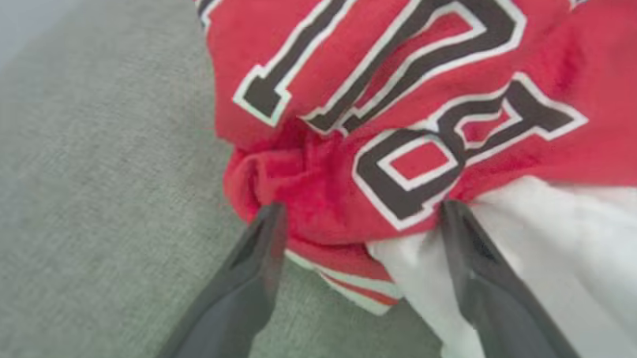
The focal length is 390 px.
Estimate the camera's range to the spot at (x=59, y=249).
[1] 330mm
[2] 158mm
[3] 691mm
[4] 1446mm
[2] 158mm
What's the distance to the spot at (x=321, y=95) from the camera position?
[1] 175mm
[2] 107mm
[2] 107mm
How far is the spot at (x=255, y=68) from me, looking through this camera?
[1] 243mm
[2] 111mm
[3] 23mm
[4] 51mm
[2] 111mm
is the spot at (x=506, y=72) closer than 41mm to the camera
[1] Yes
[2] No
[2] No
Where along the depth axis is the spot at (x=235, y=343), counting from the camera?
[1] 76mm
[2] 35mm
[1] 76mm
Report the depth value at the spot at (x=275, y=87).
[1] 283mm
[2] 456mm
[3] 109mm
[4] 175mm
[3] 109mm
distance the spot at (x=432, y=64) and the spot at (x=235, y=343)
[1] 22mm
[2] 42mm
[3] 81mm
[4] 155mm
[3] 81mm
